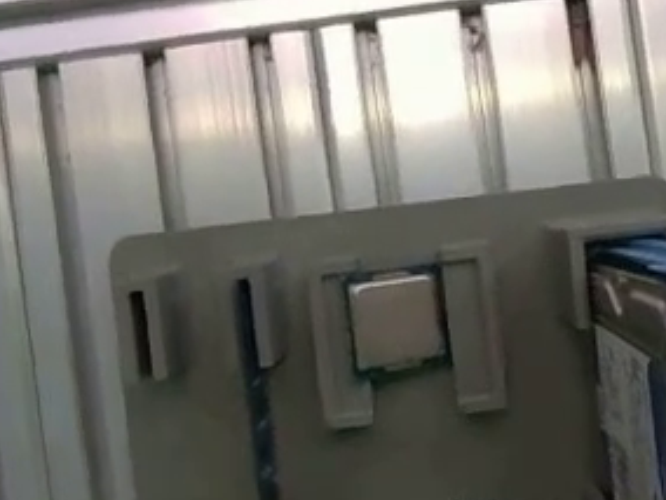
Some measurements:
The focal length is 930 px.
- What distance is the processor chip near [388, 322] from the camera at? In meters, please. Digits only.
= 0.330
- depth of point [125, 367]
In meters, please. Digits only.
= 0.330
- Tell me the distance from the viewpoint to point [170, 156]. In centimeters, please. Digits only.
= 35.9
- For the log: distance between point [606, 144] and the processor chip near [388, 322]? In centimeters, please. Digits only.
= 10.6
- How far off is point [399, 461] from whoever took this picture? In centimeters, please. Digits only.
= 34.1
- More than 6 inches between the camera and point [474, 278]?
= yes
